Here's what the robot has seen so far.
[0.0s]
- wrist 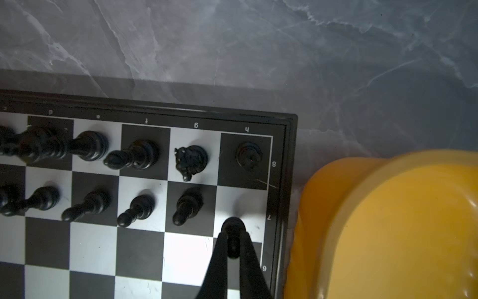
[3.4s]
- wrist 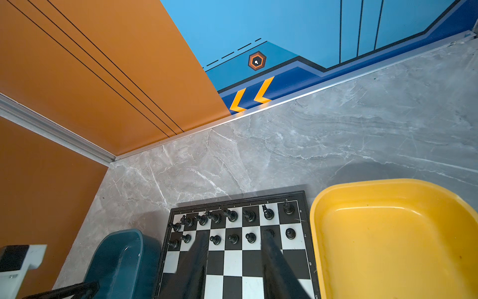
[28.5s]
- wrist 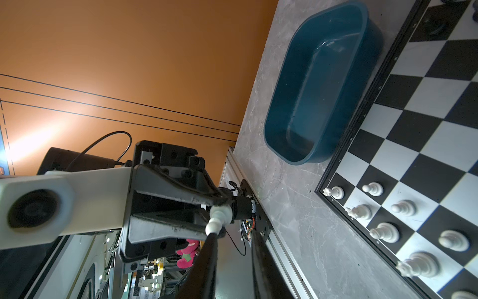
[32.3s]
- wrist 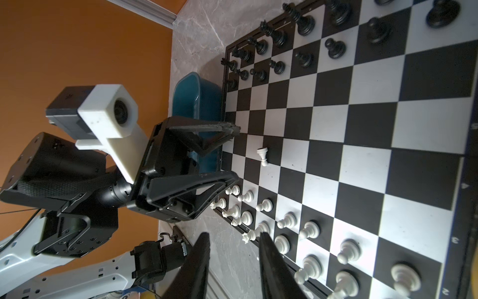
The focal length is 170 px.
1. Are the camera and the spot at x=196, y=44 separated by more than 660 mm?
no
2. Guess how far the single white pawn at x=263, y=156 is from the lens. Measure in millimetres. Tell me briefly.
Maybe 247 mm.
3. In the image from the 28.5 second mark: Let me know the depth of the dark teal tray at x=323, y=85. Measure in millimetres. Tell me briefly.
Roughly 337 mm.
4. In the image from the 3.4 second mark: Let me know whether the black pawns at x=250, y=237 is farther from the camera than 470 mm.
no
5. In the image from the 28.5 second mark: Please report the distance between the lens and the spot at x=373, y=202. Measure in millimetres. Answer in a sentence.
I'd estimate 218 mm.
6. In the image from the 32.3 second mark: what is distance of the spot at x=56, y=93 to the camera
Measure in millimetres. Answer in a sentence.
It's roughly 548 mm from the lens.
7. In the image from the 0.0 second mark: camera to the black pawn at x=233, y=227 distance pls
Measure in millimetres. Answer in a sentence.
That's 99 mm.
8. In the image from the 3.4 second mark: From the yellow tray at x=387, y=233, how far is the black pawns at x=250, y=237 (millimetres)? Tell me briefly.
roughly 200 mm
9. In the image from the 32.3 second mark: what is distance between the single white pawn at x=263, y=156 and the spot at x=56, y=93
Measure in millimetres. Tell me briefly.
Around 714 mm, point to point.
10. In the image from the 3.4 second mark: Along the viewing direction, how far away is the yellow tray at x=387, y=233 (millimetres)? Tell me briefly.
Roughly 238 mm from the viewpoint.
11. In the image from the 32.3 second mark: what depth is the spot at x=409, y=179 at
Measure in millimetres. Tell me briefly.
Depth: 132 mm.
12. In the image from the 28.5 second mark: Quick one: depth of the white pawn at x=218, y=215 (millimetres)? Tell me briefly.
Roughly 107 mm from the viewpoint.
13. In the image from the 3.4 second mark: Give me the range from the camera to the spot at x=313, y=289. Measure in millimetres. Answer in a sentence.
It's roughly 229 mm from the lens.
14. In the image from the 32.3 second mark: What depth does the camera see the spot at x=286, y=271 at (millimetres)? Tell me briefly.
Depth: 65 mm.
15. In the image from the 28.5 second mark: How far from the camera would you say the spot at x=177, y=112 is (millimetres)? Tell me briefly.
Close to 658 mm.
